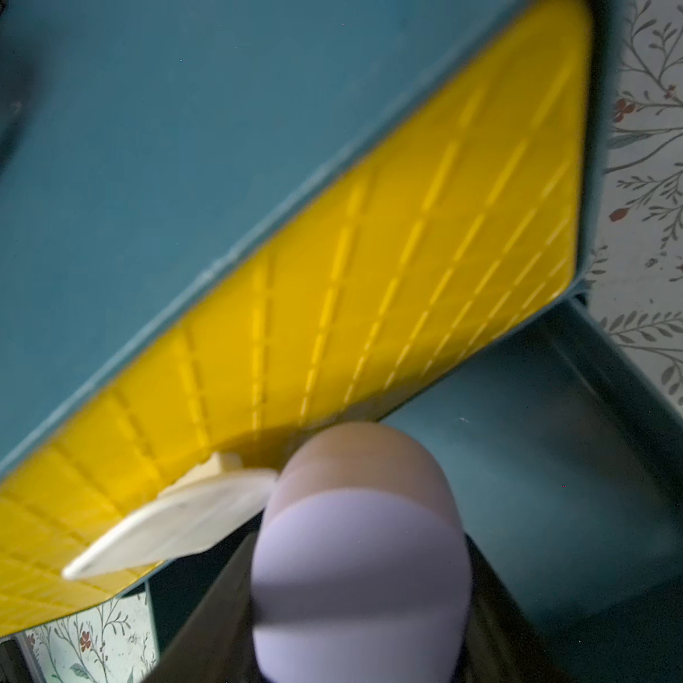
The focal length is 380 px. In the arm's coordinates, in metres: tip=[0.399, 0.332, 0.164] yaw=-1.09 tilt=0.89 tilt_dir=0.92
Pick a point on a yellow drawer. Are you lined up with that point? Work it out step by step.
Yellow drawer: pixel (364, 296)
Where the gripper would land, going straight down: (365, 553)
Offset right in the image ~ 0.026 m
Offset up in the image ~ 0.041 m
Image right, in the arm's axes = (cos(yaw), sin(yaw)) = (cos(-1.09), sin(-1.09)) = (0.462, -0.887)
Image up, in the arm's axes = (-sin(yaw), cos(yaw)) = (0.887, 0.462)
Move = offset right * image right + offset up * image up = 0.026 * (0.462, -0.887) + 0.041 * (0.887, 0.462) = (0.048, -0.004) m
Target = tip + move = (0.399, 0.332) + (0.048, -0.004) = (0.447, 0.328) m
Length of the move = sqrt(0.048**2 + (-0.004)**2) = 0.048 m
Lined up (within 0.02 m)? 0.048 >= 0.02, so no
